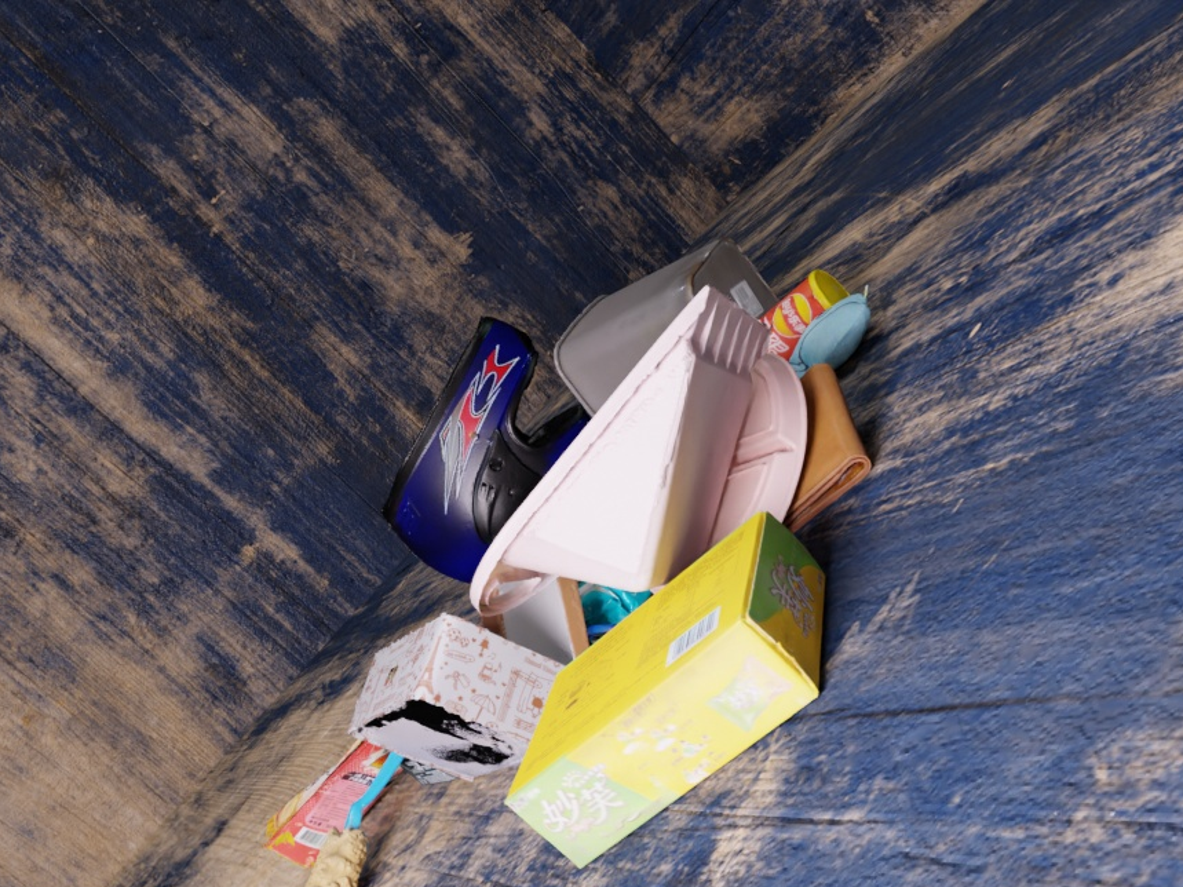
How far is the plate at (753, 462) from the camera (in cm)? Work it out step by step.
Opposite edges: (767, 353), (714, 544)
True size ≈ 16.5 cm
Size in the image = √((767 - 714)² + (544 - 353)²) = 198 px
Focal length ≈ 1260 px
Distance from the camera = focal length × true size / size in the image = 1260 × 16.5 / 198 = 105.0 cm
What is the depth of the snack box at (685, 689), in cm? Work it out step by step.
Opposite edges: (517, 815), (823, 574)
True size ≈ 25.3 cm
Size in the image = √((823 - 517)² + (815 - 574)²) = 390 px
Distance from the camera = focal length × true size / size in the image = 1260 × 25.3 / 390 = 81.7 cm
